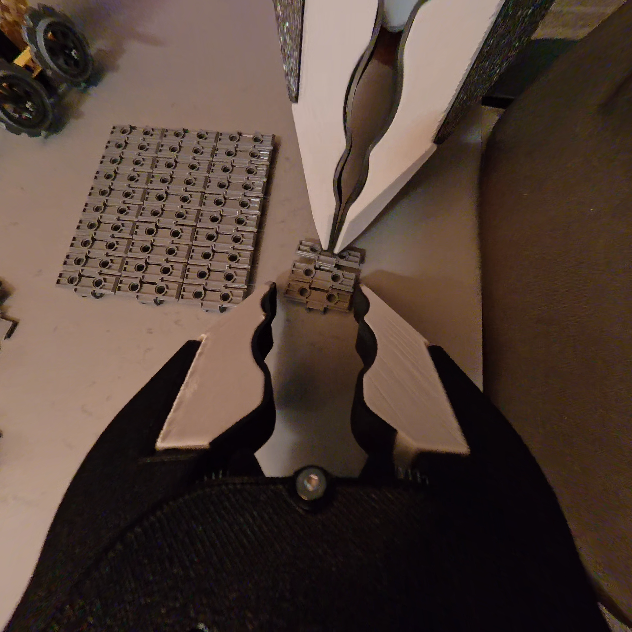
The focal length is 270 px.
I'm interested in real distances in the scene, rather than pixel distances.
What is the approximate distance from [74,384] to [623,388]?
26.8 centimetres

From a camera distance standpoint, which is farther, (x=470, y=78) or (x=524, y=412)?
(x=524, y=412)

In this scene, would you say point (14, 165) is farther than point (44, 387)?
Yes

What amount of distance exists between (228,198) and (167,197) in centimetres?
3.9

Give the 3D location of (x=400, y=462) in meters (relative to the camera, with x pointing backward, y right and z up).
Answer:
(-0.066, 0.021, -0.036)

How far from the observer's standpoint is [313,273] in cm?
15.3

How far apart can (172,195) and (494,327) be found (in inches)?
8.16

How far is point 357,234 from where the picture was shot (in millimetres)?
139

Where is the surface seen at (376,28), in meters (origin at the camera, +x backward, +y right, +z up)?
(-0.089, 0.020, 0.097)

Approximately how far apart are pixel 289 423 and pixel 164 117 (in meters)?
0.229

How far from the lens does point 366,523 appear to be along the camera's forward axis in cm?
4.7

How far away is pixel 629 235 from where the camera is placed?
4.61 inches

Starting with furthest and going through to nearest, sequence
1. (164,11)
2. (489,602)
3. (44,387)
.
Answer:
(164,11)
(44,387)
(489,602)

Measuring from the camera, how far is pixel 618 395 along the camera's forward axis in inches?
4.39

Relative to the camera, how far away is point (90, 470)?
58 millimetres

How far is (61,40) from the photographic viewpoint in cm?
17.8

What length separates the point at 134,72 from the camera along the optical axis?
20.4 cm

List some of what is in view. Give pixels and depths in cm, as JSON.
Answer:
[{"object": "pale table", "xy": [145, 342], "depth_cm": 15.4}]
